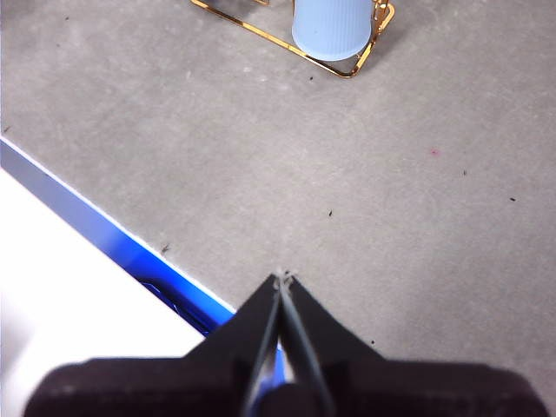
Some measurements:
How far from the camera would you say the surface at column 43, row 132 is? Answer in inches. Roughly is fine.
Answer: Its depth is about 16 inches.
The surface at column 238, row 344 further away than the surface at column 392, row 261?
Answer: No
How far does the camera sit from the surface at column 6, row 135? Answer in inches. Roughly is fine.
Answer: It's 16 inches away.
Determine whether the surface at column 68, row 98 is positioned at a distance of less than 22 inches from the camera.
Answer: Yes
Report the depth value at the surface at column 81, row 273. Answer in inches. Roughly is fine.
Answer: Maybe 14 inches.
